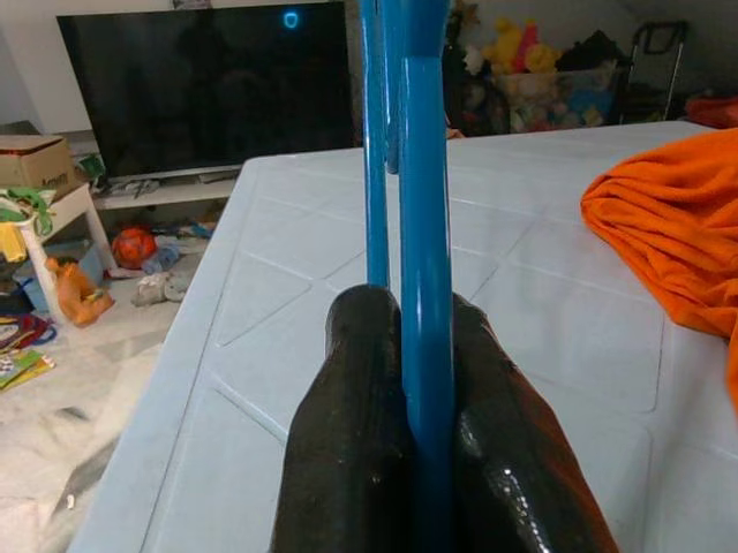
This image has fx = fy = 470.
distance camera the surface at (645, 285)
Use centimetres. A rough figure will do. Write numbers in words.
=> Thirty-one centimetres.
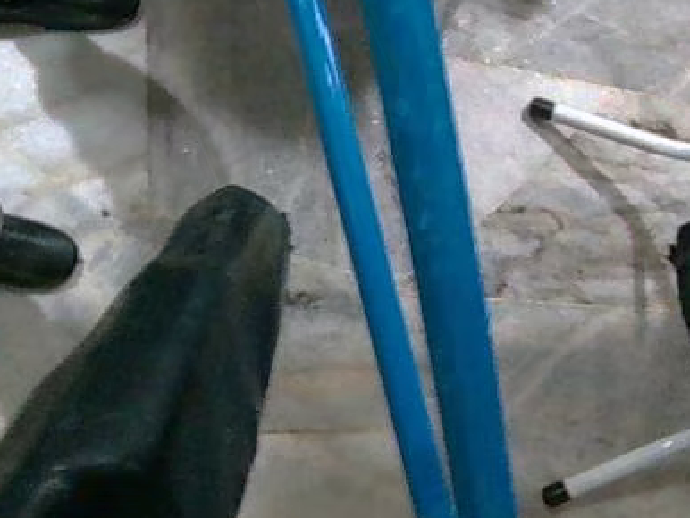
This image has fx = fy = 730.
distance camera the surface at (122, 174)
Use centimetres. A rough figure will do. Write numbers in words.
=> Seventy-eight centimetres.
